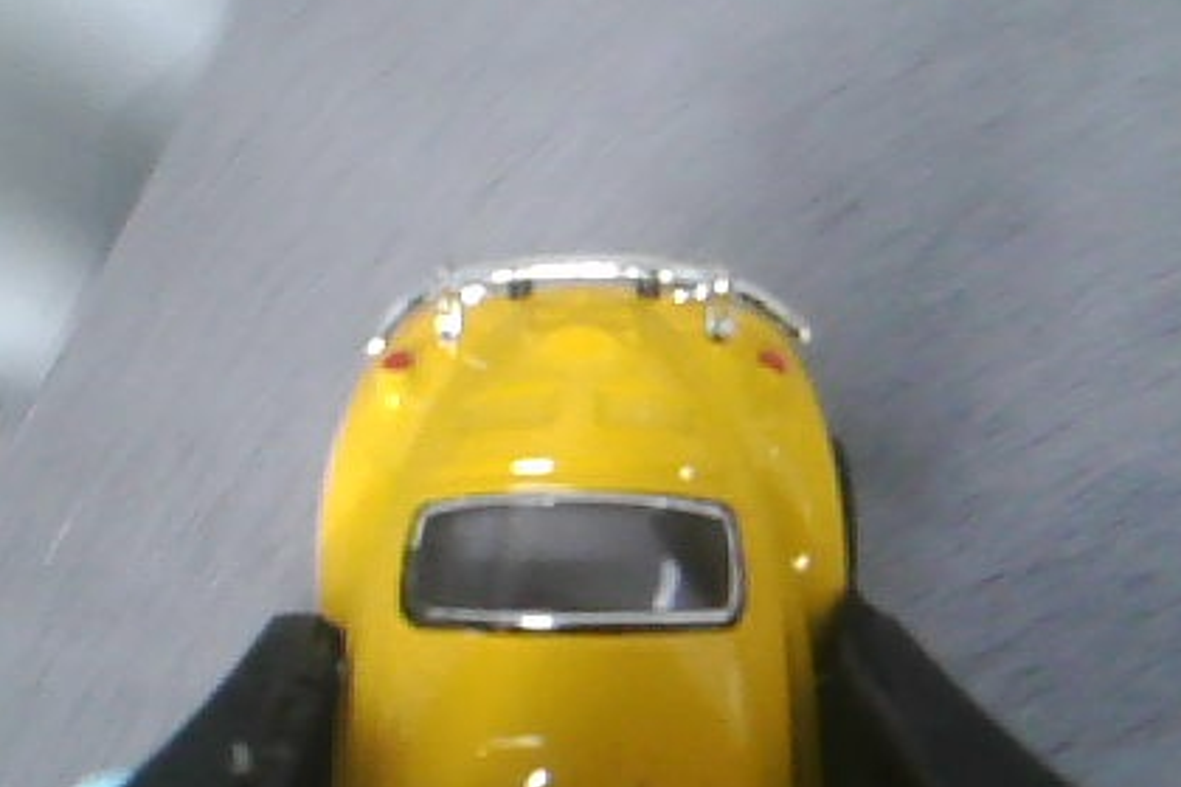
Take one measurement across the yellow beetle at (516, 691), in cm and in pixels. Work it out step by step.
Actual size: about 3.6 cm
Edge pixels: (350, 691), (811, 691)
Size in the image = 811 - 350 = 461 px
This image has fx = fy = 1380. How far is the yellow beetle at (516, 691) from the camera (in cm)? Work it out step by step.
Depth = focal length * actual size / size in the image = 1380 * 3.6 / 461 = 10.8 cm
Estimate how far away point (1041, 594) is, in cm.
30.1
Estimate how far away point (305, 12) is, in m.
0.416
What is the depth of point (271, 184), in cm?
40.5
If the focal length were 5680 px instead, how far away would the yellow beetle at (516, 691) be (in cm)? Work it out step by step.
Depth = focal length * actual size / size in the image = 5680 * 3.6 / 461 = 44.4 cm
